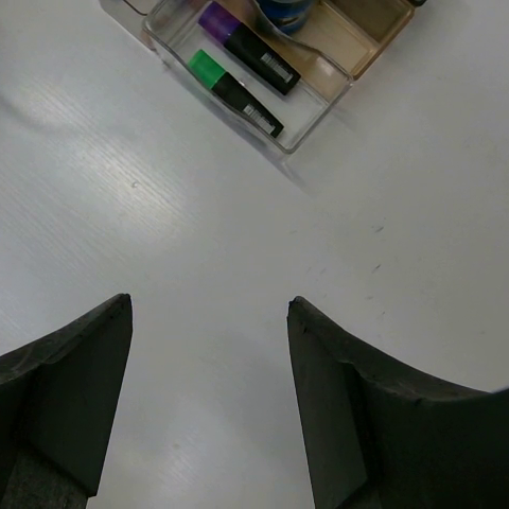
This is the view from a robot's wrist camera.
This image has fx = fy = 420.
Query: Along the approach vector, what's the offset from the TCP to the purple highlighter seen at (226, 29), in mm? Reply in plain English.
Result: Along the tool axis, the purple highlighter seen at (226, 29) sits beyond the tool tip by 312 mm.
